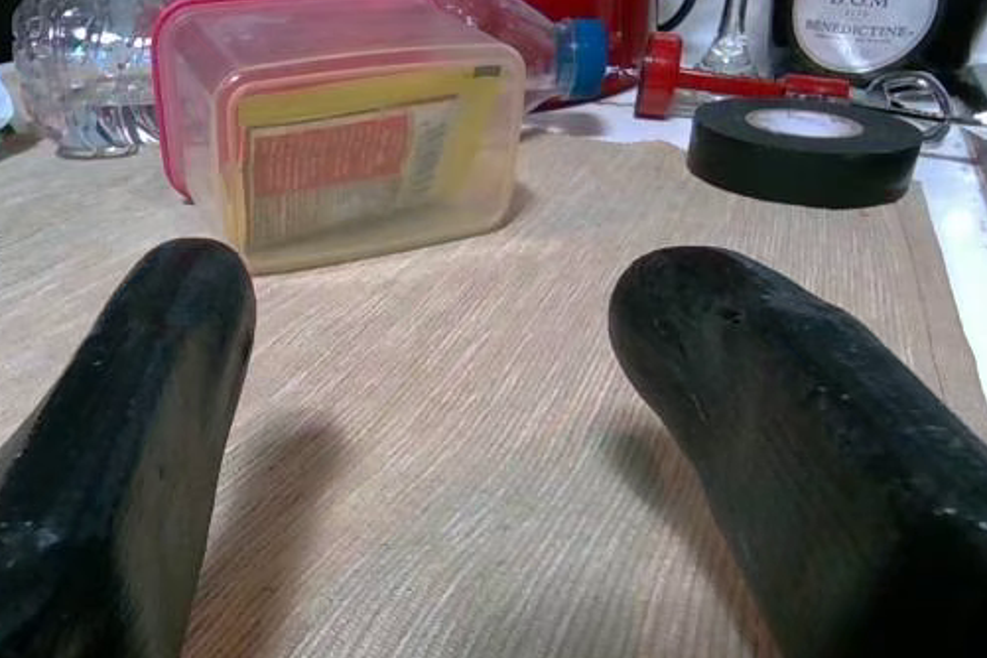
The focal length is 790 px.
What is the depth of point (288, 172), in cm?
20.2
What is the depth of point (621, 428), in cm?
14.9
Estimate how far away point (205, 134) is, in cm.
20.5
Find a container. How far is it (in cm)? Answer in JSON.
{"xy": [337, 123], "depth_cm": 20.1}
